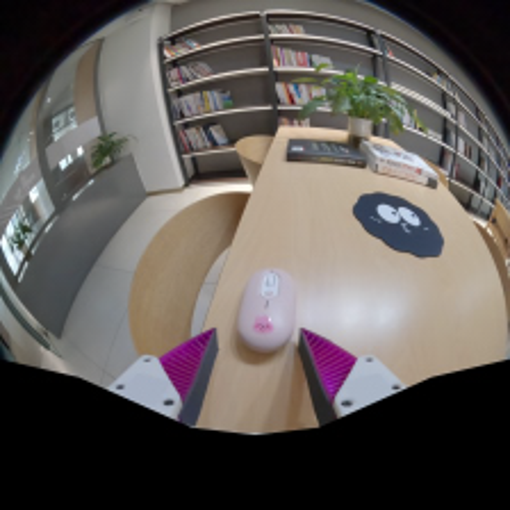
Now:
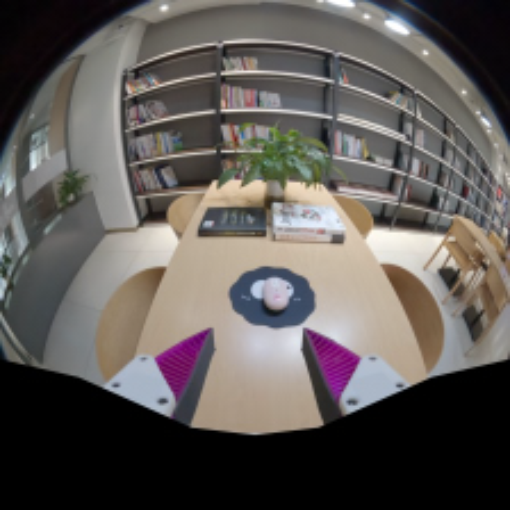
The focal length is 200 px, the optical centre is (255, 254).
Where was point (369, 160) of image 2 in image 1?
[423, 131]
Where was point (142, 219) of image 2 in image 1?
[188, 180]
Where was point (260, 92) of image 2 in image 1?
[312, 54]
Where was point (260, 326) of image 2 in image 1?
[403, 253]
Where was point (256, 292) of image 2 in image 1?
[384, 215]
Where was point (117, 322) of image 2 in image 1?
[171, 263]
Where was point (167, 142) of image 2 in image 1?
[216, 99]
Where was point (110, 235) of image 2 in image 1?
[152, 197]
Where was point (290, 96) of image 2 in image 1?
[341, 62]
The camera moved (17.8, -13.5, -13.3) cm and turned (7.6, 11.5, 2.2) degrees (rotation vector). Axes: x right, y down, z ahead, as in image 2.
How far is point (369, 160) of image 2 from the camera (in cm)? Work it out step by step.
Match in image 1: (423, 131)
Lens distortion: too large to triangulate
Estimated depth ≈ 186.4 cm
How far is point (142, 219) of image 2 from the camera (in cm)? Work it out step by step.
Match in image 1: (188, 180)
Lens distortion: too large to triangulate
Estimated depth ≈ 230.0 cm
